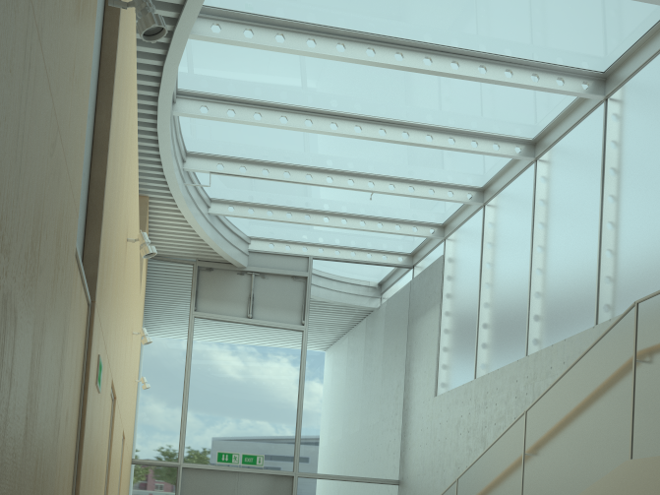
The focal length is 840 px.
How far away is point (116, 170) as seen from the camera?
4787mm

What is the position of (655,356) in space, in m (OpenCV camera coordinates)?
(1.95, 0.62, 4.92)

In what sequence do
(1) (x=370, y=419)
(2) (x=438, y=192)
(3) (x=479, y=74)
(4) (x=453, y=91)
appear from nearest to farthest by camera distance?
(3) (x=479, y=74)
(4) (x=453, y=91)
(2) (x=438, y=192)
(1) (x=370, y=419)

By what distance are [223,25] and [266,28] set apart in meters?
0.40

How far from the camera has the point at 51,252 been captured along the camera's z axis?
7.55 ft

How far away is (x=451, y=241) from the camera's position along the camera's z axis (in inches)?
554

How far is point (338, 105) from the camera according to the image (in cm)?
1059

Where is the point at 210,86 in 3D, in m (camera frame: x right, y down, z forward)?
(-1.31, -1.69, 10.26)

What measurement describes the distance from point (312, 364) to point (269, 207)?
2.92 m

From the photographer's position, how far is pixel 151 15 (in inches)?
150

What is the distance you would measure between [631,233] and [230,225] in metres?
7.73

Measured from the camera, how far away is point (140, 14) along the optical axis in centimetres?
389

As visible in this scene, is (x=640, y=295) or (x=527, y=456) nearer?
(x=527, y=456)

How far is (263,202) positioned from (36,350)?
1170 centimetres

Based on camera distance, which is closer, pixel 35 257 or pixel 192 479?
pixel 35 257

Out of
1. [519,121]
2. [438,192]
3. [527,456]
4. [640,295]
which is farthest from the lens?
[438,192]

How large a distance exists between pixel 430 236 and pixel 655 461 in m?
9.84

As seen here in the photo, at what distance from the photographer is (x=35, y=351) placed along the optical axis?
209 cm

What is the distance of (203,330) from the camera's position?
14.8 m

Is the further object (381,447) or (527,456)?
(381,447)

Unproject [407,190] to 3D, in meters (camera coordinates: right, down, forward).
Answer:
(1.13, -0.77, 12.65)

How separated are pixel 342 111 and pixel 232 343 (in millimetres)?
5555

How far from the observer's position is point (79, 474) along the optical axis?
3.65 m
